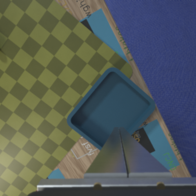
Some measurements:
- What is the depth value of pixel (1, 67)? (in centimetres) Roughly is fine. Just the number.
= 29
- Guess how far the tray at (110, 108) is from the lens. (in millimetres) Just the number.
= 282
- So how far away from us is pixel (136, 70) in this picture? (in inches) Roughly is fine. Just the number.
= 11
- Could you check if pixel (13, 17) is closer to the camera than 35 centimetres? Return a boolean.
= True
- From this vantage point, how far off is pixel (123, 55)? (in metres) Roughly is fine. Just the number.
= 0.27
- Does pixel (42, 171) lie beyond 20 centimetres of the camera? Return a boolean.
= True
